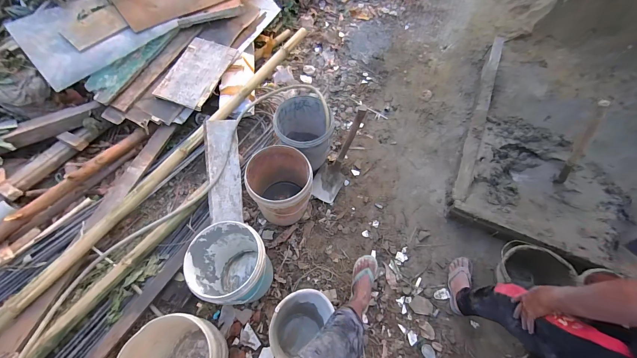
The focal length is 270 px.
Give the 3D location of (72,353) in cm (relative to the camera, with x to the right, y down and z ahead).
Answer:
(-104.2, 73.8, 115.1)

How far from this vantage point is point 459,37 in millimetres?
2224

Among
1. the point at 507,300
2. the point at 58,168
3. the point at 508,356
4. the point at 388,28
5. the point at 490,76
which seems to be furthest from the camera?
the point at 388,28

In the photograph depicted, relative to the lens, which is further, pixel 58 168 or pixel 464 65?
pixel 464 65

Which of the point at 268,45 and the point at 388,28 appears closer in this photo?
the point at 268,45

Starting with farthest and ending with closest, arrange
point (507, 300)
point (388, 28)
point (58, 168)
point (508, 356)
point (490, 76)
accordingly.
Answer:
point (388, 28), point (490, 76), point (58, 168), point (508, 356), point (507, 300)

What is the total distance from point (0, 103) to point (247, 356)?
186.8cm

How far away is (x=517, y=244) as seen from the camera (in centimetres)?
125.8

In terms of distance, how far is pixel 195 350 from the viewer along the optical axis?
1.21 m

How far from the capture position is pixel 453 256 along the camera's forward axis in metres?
1.44

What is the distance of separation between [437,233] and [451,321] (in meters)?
0.42

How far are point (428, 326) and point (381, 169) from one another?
85.8 cm

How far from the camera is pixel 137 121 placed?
60.22 inches

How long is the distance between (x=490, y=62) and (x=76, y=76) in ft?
8.62

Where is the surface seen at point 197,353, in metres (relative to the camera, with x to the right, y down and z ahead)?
(-0.535, 0.772, 1.203)

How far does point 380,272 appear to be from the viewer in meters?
1.39

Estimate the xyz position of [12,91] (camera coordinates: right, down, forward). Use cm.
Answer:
(-163.7, -46.6, 145.3)

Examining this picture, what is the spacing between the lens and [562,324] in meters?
0.70

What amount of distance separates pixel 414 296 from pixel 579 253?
0.79 m

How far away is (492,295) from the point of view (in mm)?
990

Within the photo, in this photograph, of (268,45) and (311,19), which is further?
(311,19)

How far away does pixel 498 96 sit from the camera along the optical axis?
6.314 feet

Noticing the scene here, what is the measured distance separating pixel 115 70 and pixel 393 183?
1736mm
